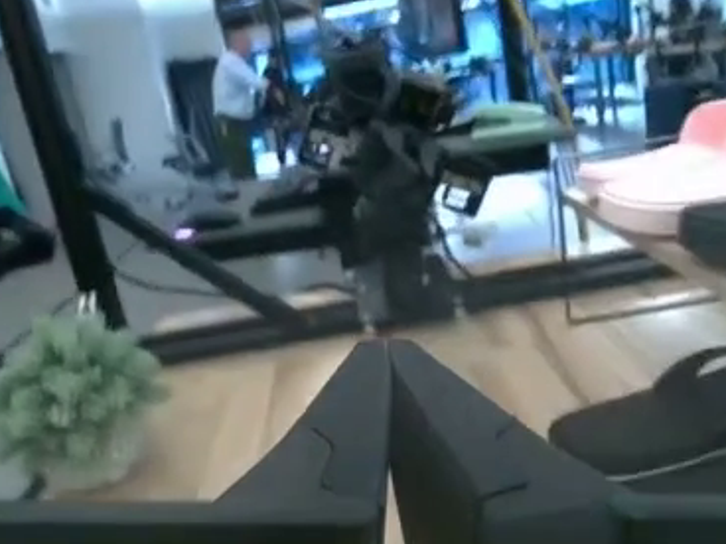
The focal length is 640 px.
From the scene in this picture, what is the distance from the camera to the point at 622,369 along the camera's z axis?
1.936 ft

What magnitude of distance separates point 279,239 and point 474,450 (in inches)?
42.67

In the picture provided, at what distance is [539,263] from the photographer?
0.836m

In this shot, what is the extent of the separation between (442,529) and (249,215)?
3.804 feet

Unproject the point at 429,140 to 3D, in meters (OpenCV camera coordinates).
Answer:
(0.061, -0.122, 0.595)

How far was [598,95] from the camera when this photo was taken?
4.823 metres

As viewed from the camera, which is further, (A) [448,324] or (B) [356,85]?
(A) [448,324]

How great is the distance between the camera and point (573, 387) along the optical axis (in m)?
0.575

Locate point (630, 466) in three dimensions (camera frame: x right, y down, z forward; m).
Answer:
(0.177, 0.129, 0.436)

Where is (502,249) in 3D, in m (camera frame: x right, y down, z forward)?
(0.194, -0.032, 0.906)

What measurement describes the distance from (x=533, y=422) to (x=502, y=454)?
19.37 inches

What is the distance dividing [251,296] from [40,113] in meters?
0.309

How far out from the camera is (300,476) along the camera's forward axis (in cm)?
6.2

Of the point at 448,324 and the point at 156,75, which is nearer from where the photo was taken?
the point at 448,324

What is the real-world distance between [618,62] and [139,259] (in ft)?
15.685

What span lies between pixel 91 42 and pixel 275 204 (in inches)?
166.38

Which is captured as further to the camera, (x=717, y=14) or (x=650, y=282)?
(x=717, y=14)

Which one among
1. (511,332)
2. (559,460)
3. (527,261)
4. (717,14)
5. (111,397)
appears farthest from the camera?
(717,14)

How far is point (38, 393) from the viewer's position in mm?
483

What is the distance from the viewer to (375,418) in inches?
2.95

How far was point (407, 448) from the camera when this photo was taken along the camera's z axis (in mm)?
86

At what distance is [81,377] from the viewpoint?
49.1 centimetres

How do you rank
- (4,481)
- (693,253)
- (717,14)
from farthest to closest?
(717,14) > (4,481) > (693,253)
